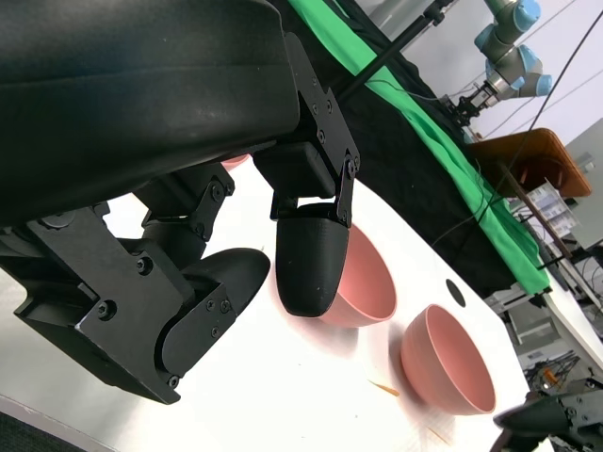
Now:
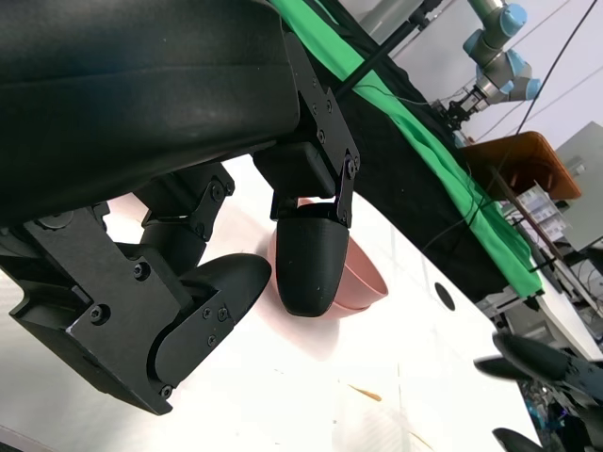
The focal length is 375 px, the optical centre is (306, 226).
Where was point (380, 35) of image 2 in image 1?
[389, 29]
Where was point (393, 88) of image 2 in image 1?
[404, 84]
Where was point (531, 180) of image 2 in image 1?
[542, 177]
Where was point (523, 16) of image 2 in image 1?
[537, 11]
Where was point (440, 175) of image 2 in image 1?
[451, 171]
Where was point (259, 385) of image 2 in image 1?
[284, 379]
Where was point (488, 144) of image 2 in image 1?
[498, 140]
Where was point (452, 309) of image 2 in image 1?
[463, 305]
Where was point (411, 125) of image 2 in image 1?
[422, 120]
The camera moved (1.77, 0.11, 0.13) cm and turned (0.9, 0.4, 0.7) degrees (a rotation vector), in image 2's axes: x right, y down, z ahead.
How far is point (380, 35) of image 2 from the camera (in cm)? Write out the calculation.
Match in image 1: (389, 29)
Lens distortion: small
With the camera's turn undone = (389, 29) rotated by (-0.9, -0.4, -0.7) degrees = (383, 36)
Disparity in x = 383 − 380 = 3 px, too small to triangulate
Depth ≈ 164.8 cm
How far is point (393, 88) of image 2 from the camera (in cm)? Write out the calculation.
Match in image 1: (404, 84)
Lens distortion: small
With the camera's turn undone = (404, 84) rotated by (-0.9, -0.4, -0.7) degrees = (399, 90)
Disparity in x = 399 − 393 = 6 px, too small to triangulate
Depth ≈ 110.7 cm
